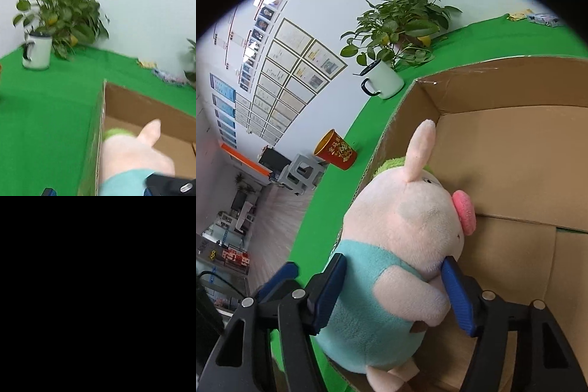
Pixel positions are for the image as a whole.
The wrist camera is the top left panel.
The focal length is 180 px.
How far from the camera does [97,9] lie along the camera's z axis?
3.203 feet

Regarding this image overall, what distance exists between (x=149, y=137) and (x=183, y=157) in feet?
0.657

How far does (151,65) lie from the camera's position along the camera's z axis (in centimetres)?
105.2

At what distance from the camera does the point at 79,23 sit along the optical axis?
0.801 metres

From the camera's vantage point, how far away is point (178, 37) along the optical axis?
1.048 meters

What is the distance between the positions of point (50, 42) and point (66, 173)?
0.453 m

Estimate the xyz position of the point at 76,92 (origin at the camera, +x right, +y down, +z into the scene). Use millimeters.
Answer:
(-58, -15, 490)

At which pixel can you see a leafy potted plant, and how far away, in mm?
[64, 19], 787 mm

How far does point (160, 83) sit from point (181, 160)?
564 mm

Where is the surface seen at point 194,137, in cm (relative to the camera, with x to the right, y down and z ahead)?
(25.5, 9.2, 41.9)

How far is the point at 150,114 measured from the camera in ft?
1.311

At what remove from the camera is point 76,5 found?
0.828 meters

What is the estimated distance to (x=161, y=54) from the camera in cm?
111.3

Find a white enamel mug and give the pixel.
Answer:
(37, 50)

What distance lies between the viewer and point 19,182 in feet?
0.696

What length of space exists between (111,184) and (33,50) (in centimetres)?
50.4

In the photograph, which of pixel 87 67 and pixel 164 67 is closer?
pixel 87 67

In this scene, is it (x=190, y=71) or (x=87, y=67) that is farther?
(x=190, y=71)

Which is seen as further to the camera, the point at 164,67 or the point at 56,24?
the point at 164,67
